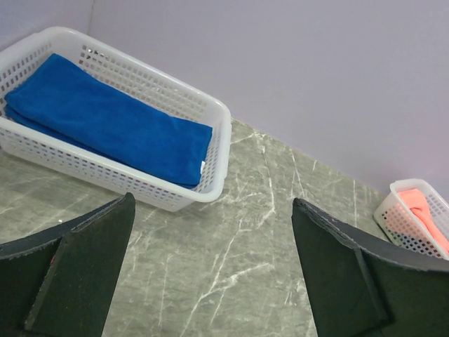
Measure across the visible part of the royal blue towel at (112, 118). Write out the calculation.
Actual span ≈ 29.5 cm
Endpoints: (24, 83), (205, 155)
Apparent span = √((205 - 24)² + (155 - 83)²) = 195 px
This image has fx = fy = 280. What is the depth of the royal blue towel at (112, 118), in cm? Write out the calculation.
Depth = focal length · actual span / apparent span = 280 · 29.5 / 195 = 42.4 cm
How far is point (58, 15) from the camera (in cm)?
49.5
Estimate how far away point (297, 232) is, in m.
0.139
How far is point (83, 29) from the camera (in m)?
0.614
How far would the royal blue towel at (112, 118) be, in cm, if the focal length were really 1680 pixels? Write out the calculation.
Depth = focal length · actual span / apparent span = 1680 · 29.5 / 195 = 254.2 cm
